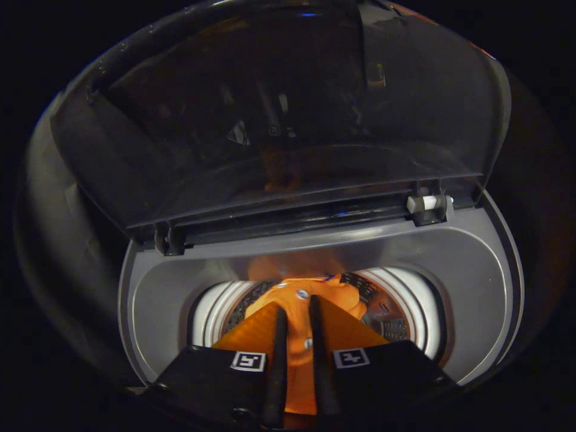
Please report the distance between the lens and the surface at (x=276, y=230).
=> Close to 14.2 centimetres.
If you measured straight from the surface at (x=391, y=210) to the surface at (x=182, y=254) with a ruler, what would you get?
=> About 17.4 centimetres apart.
How far is the surface at (x=293, y=315) from where the picture was taken?
=> Roughly 11.8 centimetres.
depth from camera for the surface at (x=438, y=210)
=> 10.9 centimetres from the camera.
What is the depth value of the surface at (x=182, y=254)?
=> The surface at (x=182, y=254) sits about 15.1 centimetres away.
how far away is the surface at (x=243, y=240) from the camera in this shot
=> It's roughly 14.5 centimetres from the lens.
